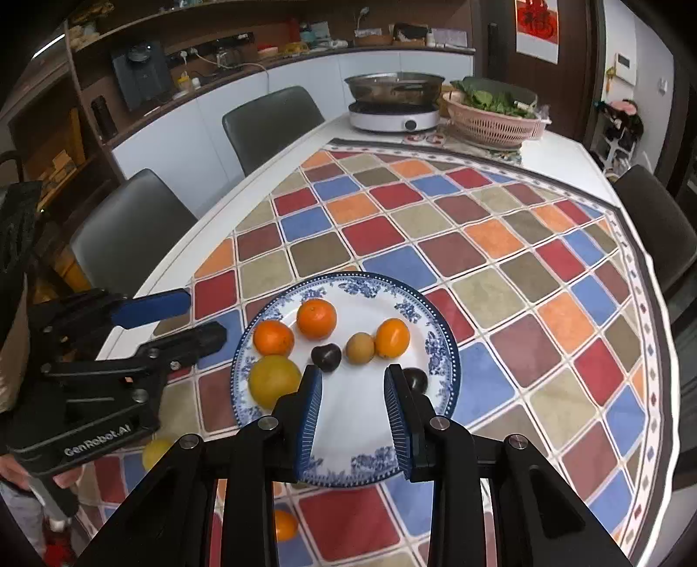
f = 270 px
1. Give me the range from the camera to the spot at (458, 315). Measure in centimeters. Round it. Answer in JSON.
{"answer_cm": 27}
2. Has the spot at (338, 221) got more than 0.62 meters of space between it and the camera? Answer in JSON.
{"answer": false}
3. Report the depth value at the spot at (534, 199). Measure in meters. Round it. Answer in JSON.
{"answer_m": 0.38}
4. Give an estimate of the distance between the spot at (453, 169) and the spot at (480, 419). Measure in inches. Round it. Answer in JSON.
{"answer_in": 17}
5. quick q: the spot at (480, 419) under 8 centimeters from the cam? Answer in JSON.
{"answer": false}
